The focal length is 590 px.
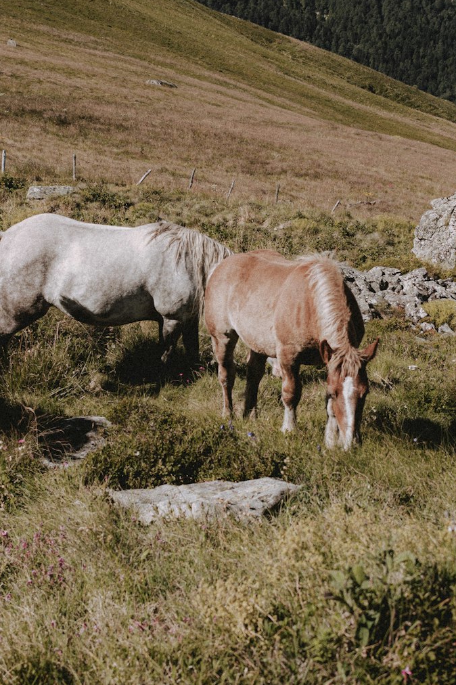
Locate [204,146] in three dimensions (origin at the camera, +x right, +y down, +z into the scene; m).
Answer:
(-1.84, -15.54, 45.25)

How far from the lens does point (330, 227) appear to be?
24.1 metres

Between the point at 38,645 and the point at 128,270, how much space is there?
666 centimetres

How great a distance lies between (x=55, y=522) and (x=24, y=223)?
616 centimetres

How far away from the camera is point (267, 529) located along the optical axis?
4749mm

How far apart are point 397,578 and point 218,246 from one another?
7.44 m

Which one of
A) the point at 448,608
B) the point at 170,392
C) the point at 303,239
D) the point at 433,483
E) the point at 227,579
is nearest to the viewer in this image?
the point at 448,608

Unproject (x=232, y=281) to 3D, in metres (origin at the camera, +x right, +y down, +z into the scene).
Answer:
(0.07, -0.94, 8.74)

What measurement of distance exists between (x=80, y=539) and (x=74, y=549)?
0.15 m

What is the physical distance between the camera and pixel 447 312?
1480 cm

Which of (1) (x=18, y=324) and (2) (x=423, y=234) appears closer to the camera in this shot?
(1) (x=18, y=324)

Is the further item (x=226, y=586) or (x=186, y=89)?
(x=186, y=89)

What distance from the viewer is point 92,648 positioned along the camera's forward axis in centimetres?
354

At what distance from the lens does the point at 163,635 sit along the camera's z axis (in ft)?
11.6

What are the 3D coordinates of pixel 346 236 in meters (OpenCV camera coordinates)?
(4.88, -4.41, 23.86)

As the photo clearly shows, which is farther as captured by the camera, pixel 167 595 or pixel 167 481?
pixel 167 481

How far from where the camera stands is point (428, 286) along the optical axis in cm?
1687

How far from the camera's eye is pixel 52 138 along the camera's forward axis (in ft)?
125

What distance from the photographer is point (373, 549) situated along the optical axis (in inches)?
143

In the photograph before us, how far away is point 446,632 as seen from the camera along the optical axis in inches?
122

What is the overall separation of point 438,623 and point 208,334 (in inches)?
358

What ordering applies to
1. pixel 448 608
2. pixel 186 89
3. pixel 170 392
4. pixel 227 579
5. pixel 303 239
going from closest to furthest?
pixel 448 608
pixel 227 579
pixel 170 392
pixel 303 239
pixel 186 89

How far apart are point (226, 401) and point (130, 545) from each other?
4.14 m
